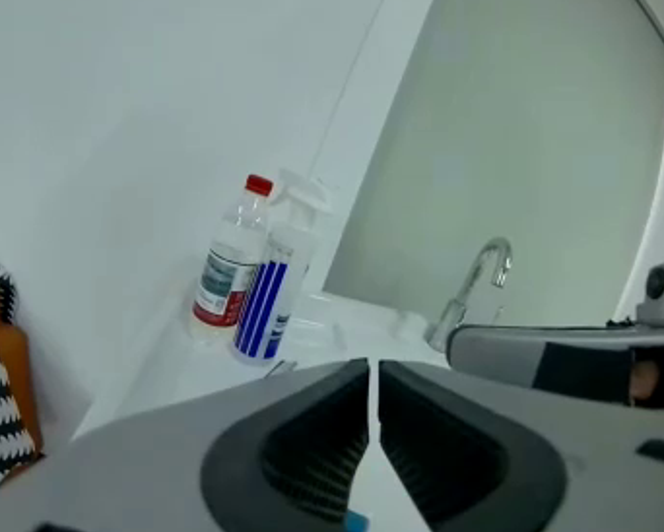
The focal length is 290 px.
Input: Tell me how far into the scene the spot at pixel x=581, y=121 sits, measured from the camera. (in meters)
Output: Approx. 0.755 m.
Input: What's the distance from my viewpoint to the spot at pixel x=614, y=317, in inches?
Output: Approx. 45.0 in.
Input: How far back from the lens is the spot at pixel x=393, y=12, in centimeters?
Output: Approx. 43.0 cm.
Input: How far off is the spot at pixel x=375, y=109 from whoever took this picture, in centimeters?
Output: Approx. 48.5 cm.
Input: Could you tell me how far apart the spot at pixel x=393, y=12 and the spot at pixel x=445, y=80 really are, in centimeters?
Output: Approx. 29.4 cm.
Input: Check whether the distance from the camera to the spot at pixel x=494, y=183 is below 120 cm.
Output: Yes.
